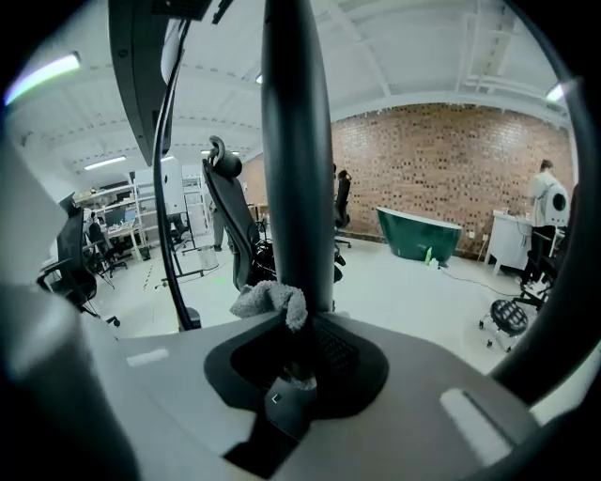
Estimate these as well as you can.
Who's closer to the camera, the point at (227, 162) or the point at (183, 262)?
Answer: point at (227, 162)
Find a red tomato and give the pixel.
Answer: Not in the image.
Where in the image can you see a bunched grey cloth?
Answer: (268, 300)
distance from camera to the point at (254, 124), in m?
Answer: 2.79
